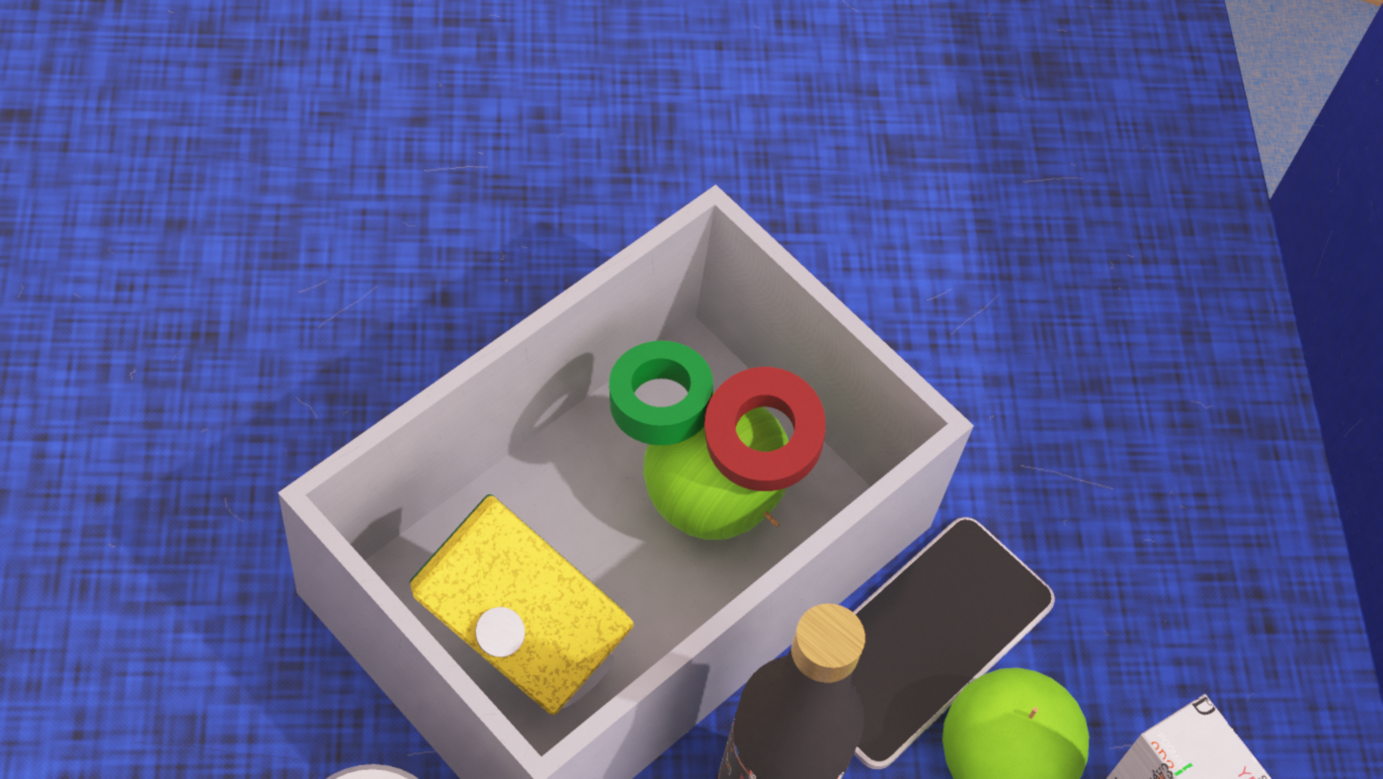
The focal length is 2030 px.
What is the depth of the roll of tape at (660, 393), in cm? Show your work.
Physical span ≈ 5.9 cm
Endpoints: (660, 341), (660, 445)
Span in the image = 445 - 341 = 104 px
Depth = focal length · physical span / span in the image = 2030 · 5.9 / 104 = 115.2 cm
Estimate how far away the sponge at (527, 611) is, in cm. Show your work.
Physical span ≈ 10.1 cm
Endpoints: (446, 540), (594, 670)
Span in the image = √((594 - 446)² + (670 - 540)²) = 197 px
Depth = focal length · physical span / span in the image = 2030 · 10.1 / 197 = 104.1 cm
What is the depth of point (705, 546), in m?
1.151
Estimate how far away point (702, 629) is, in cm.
99.8
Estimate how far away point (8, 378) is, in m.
1.169
